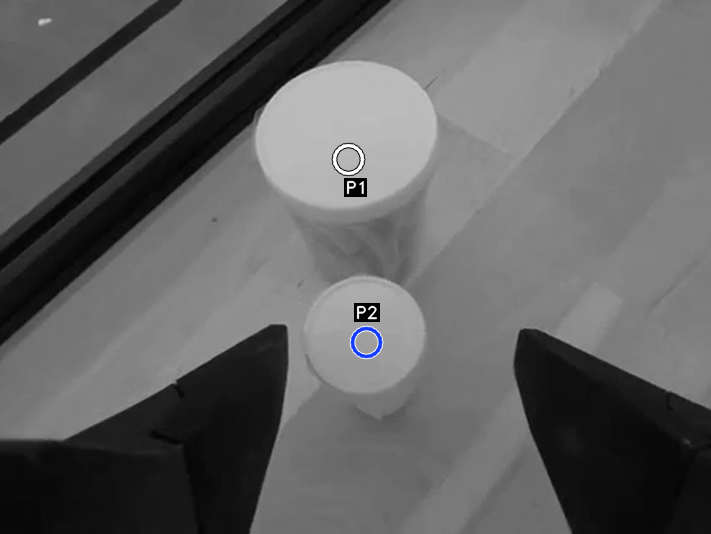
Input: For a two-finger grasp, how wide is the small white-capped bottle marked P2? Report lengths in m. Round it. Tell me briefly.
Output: The small white-capped bottle marked P2: about 0.03 m.
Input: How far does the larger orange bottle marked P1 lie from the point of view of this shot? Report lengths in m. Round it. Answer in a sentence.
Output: It's about 0.12 m away.
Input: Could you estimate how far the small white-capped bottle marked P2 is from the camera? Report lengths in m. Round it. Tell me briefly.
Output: Approximately 0.10 m.
